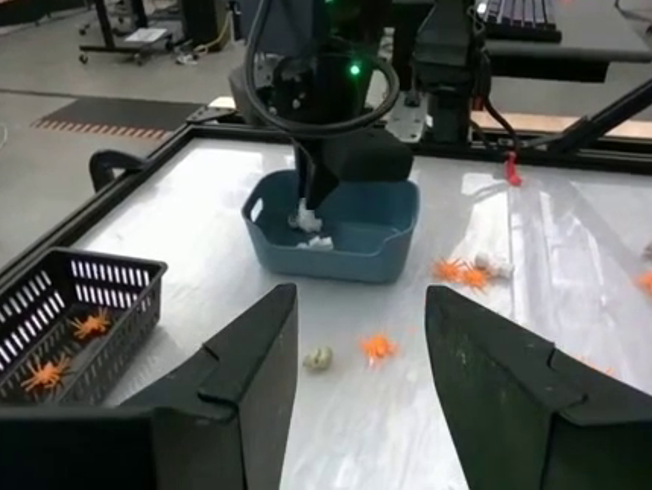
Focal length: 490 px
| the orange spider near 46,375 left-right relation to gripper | Left. |
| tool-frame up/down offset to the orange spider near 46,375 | Down: 7 inches. |
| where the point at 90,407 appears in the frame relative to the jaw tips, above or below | Below. |
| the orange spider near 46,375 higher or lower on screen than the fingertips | Lower. |
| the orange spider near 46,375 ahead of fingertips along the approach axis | 8 inches. |
